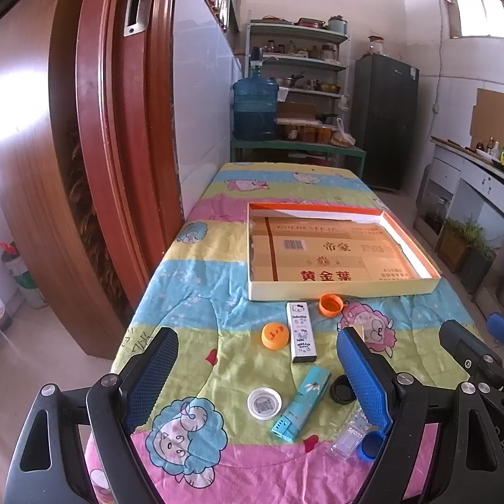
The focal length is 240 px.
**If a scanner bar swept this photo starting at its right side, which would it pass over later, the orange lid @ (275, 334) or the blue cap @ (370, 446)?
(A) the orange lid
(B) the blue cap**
A

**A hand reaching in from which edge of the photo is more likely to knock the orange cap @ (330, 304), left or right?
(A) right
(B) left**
A

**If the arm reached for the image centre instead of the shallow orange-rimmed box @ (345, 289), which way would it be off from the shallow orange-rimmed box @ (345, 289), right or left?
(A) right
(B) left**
B

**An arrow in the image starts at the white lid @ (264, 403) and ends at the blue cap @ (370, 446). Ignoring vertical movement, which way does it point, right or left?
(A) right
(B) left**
A

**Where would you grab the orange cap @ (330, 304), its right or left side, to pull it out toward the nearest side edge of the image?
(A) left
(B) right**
B

